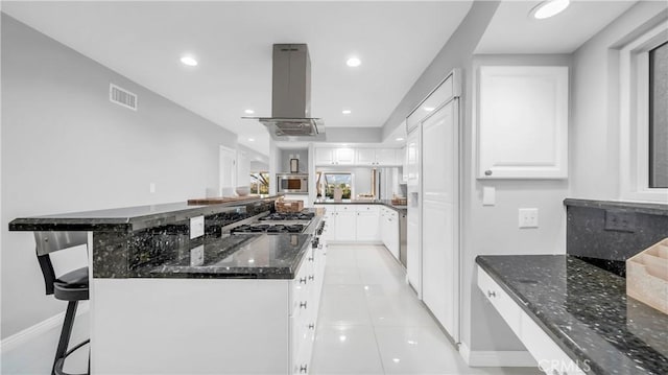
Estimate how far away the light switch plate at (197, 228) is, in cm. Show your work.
Edges: (197, 216), (197, 238)
True size ≈ 12.3 cm
Apparent size = 238 - 216 = 22 px
Focal length ≈ 260 px
Depth = focal length * true size / apparent size = 260 * 12.3 / 22 = 145.4 cm
